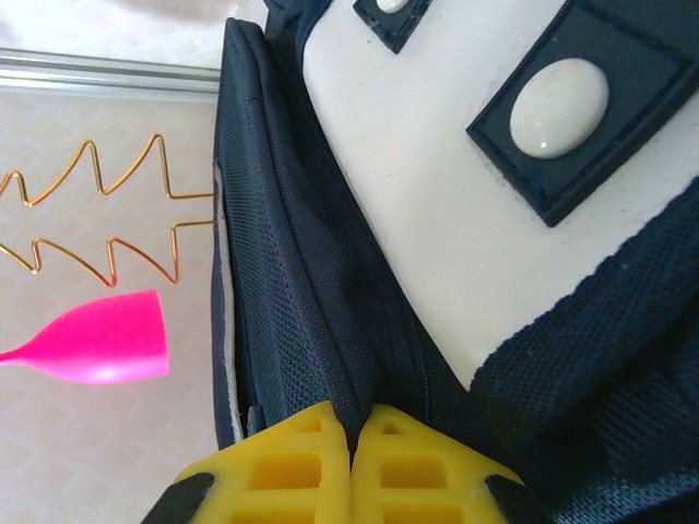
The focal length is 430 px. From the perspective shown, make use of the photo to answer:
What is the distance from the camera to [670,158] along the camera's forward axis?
6.5 cm

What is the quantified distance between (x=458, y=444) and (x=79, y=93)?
0.703 metres

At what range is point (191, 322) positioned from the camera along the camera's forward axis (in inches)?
23.12

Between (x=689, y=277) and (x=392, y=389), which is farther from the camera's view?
(x=392, y=389)

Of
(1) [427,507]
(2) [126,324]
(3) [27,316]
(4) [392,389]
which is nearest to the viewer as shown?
(1) [427,507]

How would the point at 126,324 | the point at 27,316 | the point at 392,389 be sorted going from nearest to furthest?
the point at 392,389
the point at 126,324
the point at 27,316

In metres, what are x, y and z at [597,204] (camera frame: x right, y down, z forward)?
(0.042, -0.010, 0.073)

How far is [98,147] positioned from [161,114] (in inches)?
4.09

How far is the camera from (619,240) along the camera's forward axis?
0.071 meters

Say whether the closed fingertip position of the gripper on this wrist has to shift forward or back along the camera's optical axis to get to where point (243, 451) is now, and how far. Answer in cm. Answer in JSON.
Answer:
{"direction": "back", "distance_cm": 2.2}

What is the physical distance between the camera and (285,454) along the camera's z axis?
0.071 metres

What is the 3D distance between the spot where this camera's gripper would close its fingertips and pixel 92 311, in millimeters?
373

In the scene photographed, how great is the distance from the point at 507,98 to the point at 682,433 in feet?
0.205

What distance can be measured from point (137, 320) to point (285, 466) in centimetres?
36.6

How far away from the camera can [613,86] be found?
0.231 feet

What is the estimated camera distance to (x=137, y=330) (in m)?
0.385

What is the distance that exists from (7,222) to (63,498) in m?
0.335

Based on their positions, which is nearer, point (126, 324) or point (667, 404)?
point (667, 404)

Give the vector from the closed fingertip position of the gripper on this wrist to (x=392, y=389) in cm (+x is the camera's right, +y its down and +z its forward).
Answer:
(0.9, -0.8, 0.5)

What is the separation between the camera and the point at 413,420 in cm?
8.2

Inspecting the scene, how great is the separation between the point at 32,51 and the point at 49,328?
39.9 cm

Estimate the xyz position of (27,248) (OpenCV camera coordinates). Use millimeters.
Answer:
(-397, -21, 526)

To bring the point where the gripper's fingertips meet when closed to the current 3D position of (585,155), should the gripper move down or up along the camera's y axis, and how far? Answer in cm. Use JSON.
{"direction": "up", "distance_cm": 5.5}

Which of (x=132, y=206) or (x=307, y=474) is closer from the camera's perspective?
(x=307, y=474)

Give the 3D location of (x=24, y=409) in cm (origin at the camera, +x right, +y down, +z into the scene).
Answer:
(-37.1, 16.5, 48.7)

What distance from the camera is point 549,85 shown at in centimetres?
7.4

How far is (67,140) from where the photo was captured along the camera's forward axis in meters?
0.575
